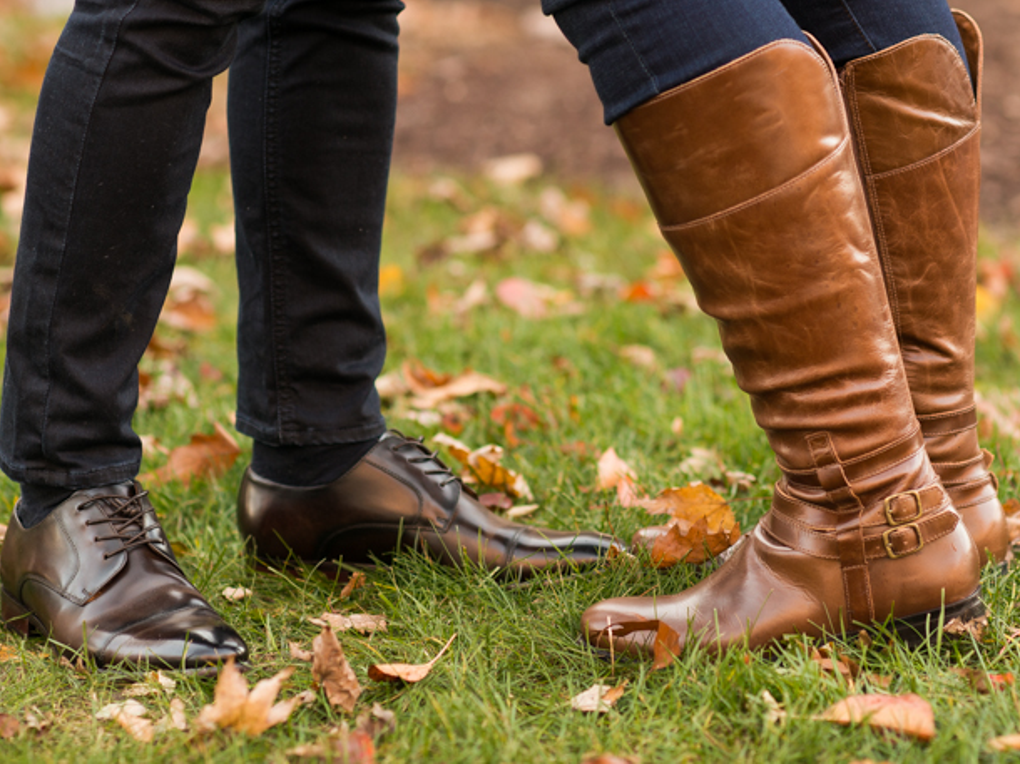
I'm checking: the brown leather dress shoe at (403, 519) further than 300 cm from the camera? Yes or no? No
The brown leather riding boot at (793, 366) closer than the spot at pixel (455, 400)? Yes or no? Yes
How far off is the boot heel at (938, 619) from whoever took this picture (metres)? 1.554 m from the camera.
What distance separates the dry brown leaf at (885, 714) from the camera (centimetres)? 146.2 cm or so.
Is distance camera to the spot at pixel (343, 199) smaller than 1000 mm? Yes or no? No
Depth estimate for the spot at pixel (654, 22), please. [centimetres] 147.6 cm from the camera.
